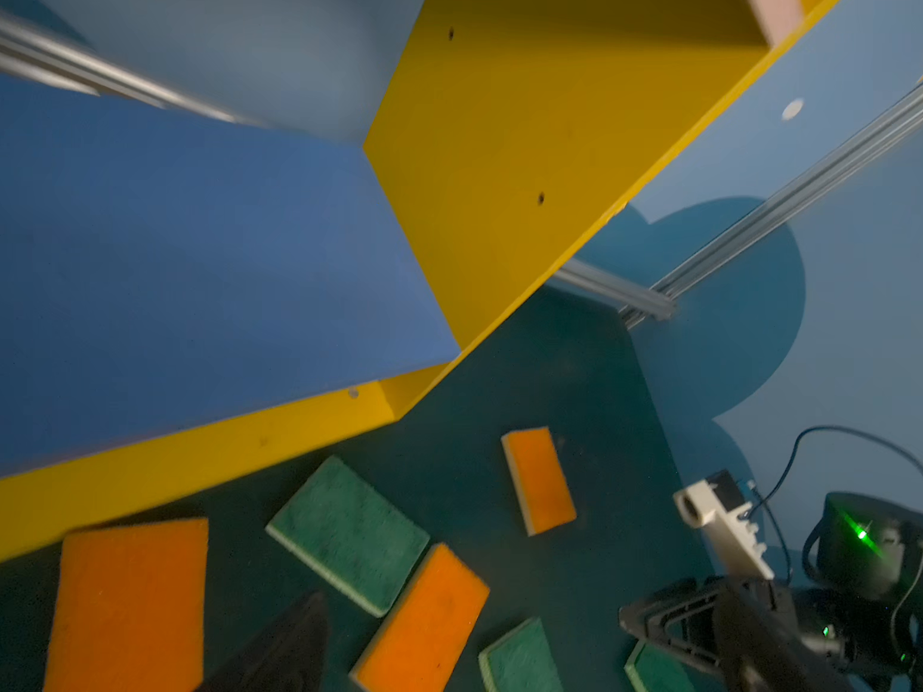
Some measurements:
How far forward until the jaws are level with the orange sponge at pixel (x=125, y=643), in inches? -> 3.4 in
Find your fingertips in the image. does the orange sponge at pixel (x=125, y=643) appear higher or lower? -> lower
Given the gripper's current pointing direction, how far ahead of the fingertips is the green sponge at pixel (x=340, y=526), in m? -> 0.185 m
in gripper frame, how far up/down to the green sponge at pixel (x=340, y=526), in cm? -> 16.7 cm down
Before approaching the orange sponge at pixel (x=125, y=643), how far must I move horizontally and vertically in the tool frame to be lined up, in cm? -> 23.3 cm to the left; 15.1 cm down
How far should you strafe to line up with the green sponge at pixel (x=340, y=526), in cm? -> 14.6 cm to the left
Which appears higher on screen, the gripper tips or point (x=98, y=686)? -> the gripper tips
